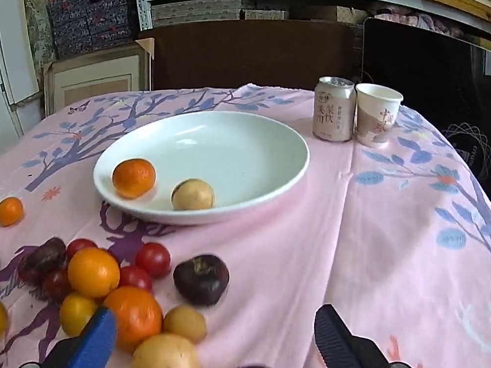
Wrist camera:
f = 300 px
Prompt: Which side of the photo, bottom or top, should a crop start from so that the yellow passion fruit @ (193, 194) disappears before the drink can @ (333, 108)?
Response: bottom

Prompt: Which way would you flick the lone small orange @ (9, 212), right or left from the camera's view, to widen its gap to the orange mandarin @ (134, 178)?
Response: left

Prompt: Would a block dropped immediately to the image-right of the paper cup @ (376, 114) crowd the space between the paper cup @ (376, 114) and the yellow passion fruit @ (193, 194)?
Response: no

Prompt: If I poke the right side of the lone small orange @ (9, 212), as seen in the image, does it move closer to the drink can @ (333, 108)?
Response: no

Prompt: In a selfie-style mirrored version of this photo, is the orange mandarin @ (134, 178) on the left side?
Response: no

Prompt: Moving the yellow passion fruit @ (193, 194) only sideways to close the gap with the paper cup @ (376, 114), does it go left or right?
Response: right

